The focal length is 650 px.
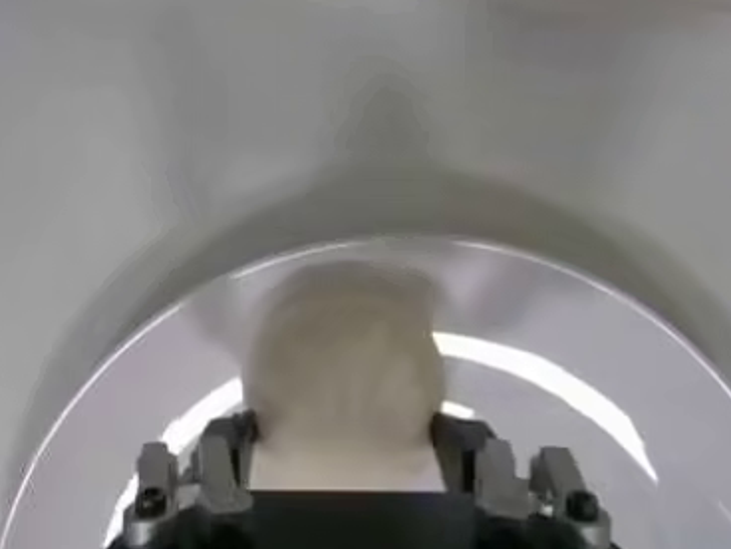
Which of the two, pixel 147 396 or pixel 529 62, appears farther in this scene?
pixel 529 62

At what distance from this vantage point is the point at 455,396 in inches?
10.07

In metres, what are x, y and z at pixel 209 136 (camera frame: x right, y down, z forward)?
(-0.061, -0.054, 0.250)

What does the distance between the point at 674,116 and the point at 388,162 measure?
0.115 metres

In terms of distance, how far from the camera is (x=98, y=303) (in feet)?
0.824

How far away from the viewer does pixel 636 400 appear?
25.4 centimetres

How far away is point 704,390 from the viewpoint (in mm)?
248

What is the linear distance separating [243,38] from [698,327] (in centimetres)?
21.5

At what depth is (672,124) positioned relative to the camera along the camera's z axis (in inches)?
10.48

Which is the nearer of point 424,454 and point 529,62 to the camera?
point 424,454

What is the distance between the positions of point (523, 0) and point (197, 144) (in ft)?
0.454

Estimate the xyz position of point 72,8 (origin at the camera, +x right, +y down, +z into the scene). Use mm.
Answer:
(-114, -103, 242)

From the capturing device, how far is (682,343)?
0.243 m

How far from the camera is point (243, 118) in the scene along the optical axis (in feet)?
0.823

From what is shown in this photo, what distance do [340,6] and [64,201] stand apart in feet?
0.433

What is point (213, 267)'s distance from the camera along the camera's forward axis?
25.4cm

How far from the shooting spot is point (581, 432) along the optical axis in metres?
0.261

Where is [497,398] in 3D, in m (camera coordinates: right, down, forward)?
(0.050, 0.048, 0.257)

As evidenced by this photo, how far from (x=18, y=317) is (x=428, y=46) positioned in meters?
0.194

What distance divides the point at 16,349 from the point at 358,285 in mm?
141
